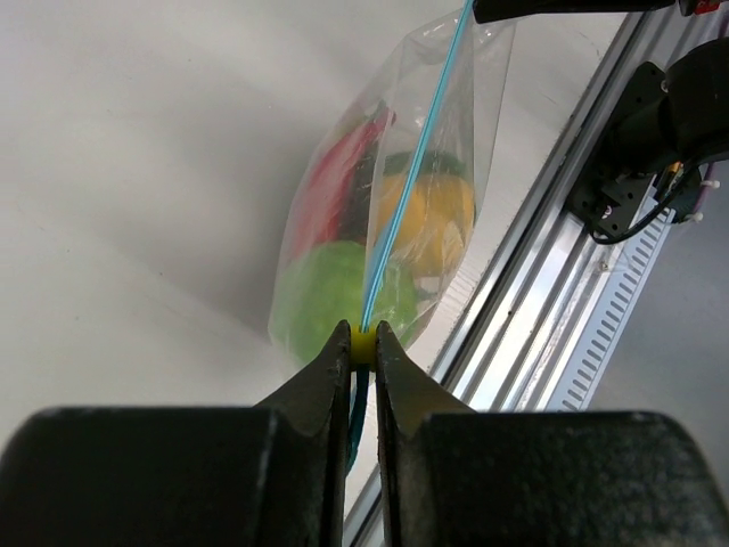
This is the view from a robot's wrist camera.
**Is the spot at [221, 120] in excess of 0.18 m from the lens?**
yes

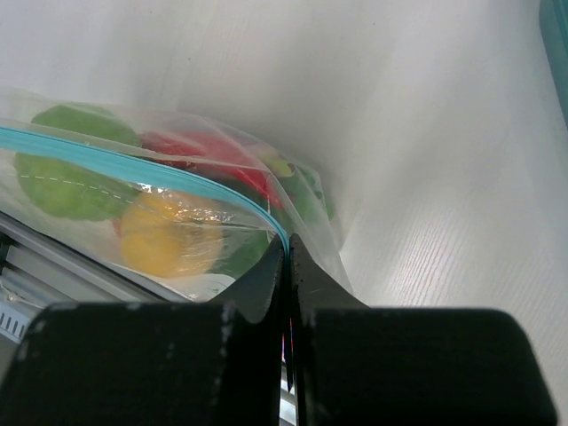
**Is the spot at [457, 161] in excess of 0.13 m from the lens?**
yes

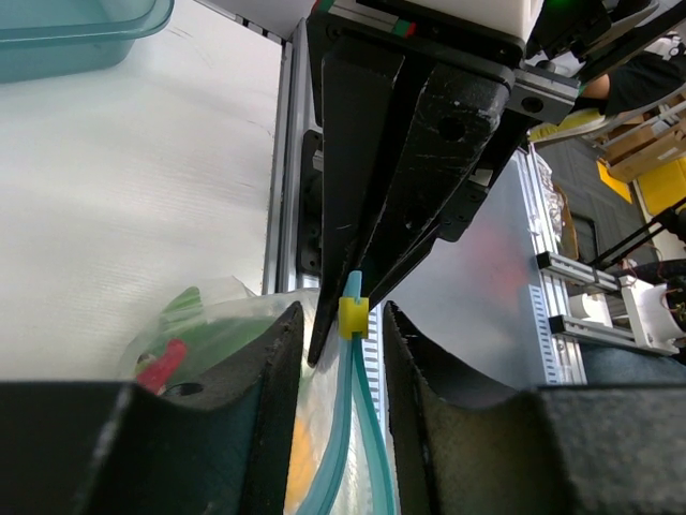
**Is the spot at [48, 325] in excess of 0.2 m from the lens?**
yes

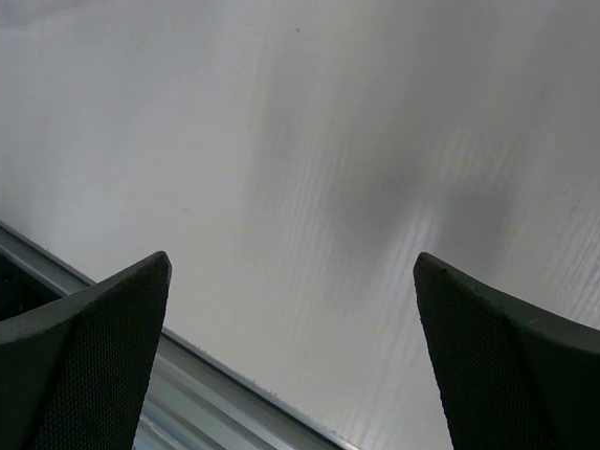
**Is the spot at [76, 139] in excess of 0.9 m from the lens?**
no

